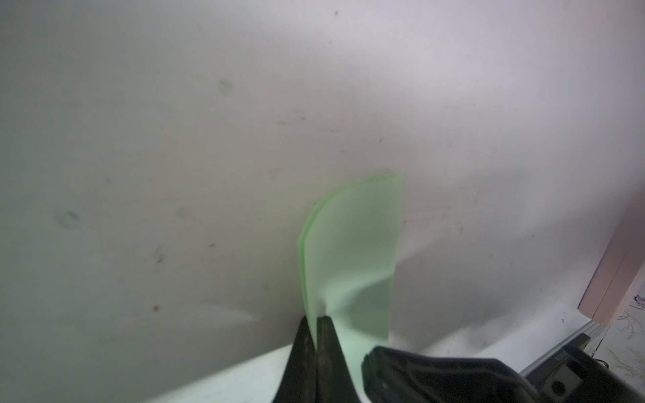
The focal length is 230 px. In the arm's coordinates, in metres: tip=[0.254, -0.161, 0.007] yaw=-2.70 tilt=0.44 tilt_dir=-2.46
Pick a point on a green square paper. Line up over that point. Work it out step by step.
Green square paper: at (352, 243)
Spot straight below the gripper: (316, 319)
Gap right in the image ≈ 0.014 m
Gap up in the image ≈ 0.033 m
Image right, in the arm's axes = (cos(yaw), sin(yaw)) = (cos(-2.70), sin(-2.70)) = (-0.904, -0.427)
Image up, in the arm's axes = (-sin(yaw), cos(yaw)) = (0.427, -0.904)
Move = gap right · image right + gap up · image up = 0.014 · (-0.904, -0.427) + 0.033 · (0.427, -0.904) = (0.001, -0.036) m
Goal = tip + move = (0.254, -0.161) + (0.001, -0.036) = (0.255, -0.197) m
Distance to move = √(0.001² + (-0.036)²) = 0.036 m
Lined up already (within 0.02 m)? 0.036 ≥ 0.02, so no
